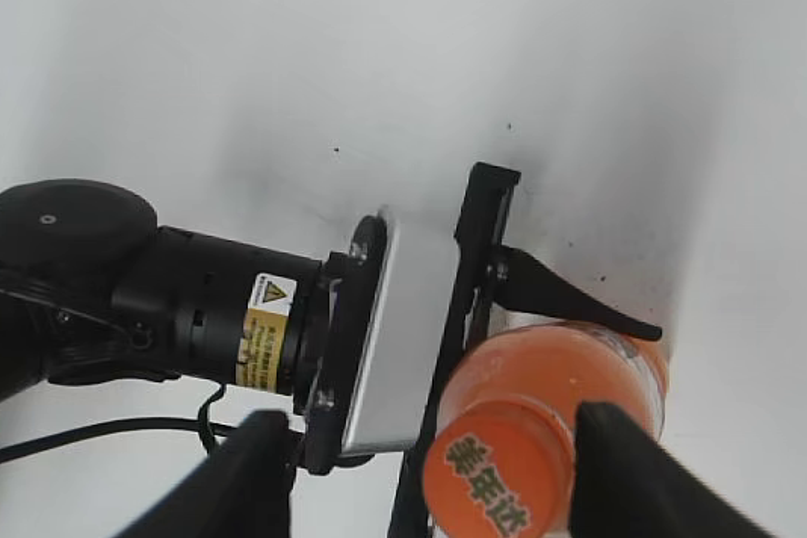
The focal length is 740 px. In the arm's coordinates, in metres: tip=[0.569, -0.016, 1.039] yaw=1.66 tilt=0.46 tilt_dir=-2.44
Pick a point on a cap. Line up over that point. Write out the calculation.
Cap: at (497, 481)
Going straight down, the gripper lands at: (474, 419)
Error right in the picture ≈ 0.005 m
Error up in the picture ≈ -0.011 m
Picture right, in the arm's axes = (cos(yaw), sin(yaw)) = (cos(1.66), sin(1.66)) = (-0.089, 0.996)
Picture up, in the arm's axes = (-sin(yaw), cos(yaw)) = (-0.996, -0.089)
Move = error right × picture right + error up × picture up = 0.005 × (-0.089, 0.996) + (-0.011) × (-0.996, -0.089) = (0.011, 0.006) m
Target = tip + move = (0.569, -0.016) + (0.011, 0.006) = (0.580, -0.010) m
Distance to move = √(0.011² + 0.006²) = 0.013 m
Already lined up (within 0.02 m)? 0.013 < 0.02, so yes
